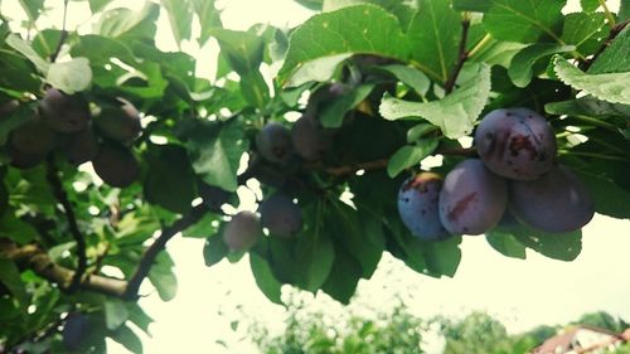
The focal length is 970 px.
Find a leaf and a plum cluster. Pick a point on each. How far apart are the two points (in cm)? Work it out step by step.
Leaf: at (344, 37), depth ≈ 51.2 cm
Plum cluster: at (499, 184), depth ≈ 49.1 cm
Difference in the image plane ≈ 11.0 cm
Depth difference = 51.2 - 49.1 = 2.1 cm
Distance = √(difference in the image plane² + depth difference²) = √(11.0² + 2.1²) = 11.2 cm
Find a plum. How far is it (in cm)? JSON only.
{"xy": [515, 144], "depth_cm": 46.0}
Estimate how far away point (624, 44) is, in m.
0.421
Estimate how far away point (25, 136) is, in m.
0.602
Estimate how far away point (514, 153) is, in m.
0.461
